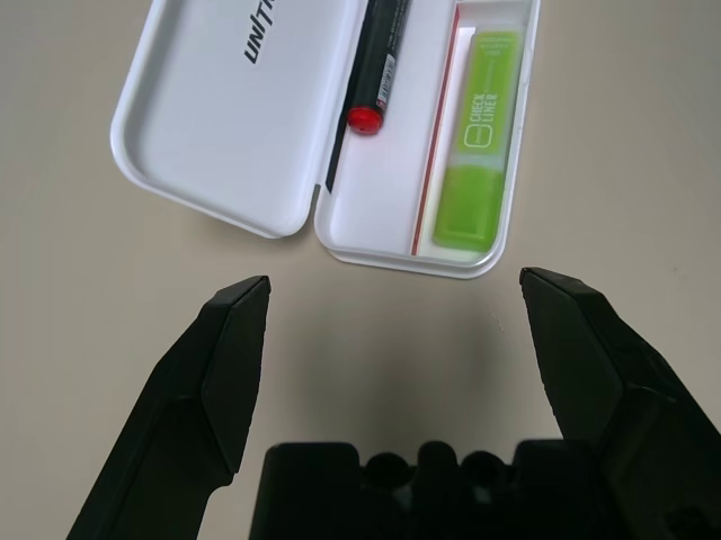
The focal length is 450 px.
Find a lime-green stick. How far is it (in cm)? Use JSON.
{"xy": [471, 196], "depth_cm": 19.8}
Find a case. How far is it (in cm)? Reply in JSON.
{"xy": [227, 128], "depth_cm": 18.3}
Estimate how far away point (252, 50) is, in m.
0.19
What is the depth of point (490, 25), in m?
0.22
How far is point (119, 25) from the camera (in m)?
0.28
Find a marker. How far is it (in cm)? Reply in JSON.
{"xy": [368, 104], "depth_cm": 20.8}
